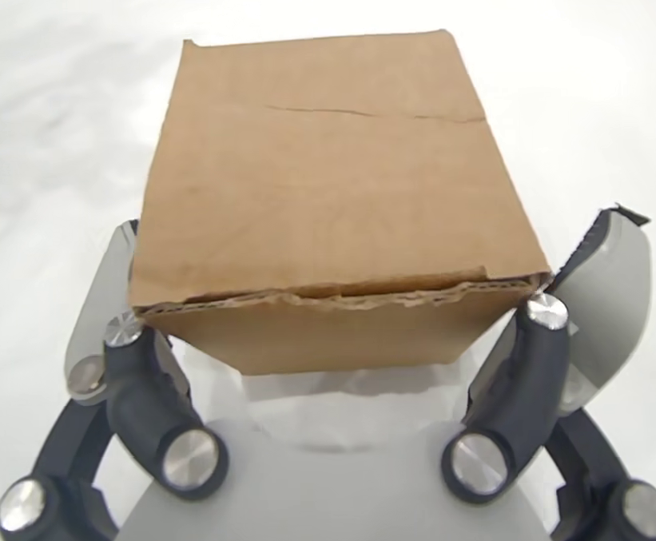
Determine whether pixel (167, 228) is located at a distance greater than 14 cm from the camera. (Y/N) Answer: N
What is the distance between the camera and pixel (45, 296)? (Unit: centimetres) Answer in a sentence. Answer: Pixel (45, 296) is at a depth of 17.4 cm.
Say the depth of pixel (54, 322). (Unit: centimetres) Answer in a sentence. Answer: The camera is separated from pixel (54, 322) by 16.9 cm.
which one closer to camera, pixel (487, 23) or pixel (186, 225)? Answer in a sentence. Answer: When pixel (487, 23) and pixel (186, 225) are compared by distance to the camera, the closer is pixel (186, 225).
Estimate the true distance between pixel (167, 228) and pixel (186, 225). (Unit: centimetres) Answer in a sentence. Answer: A string stretched from pixel (167, 228) to pixel (186, 225) would measure 0.4 cm.
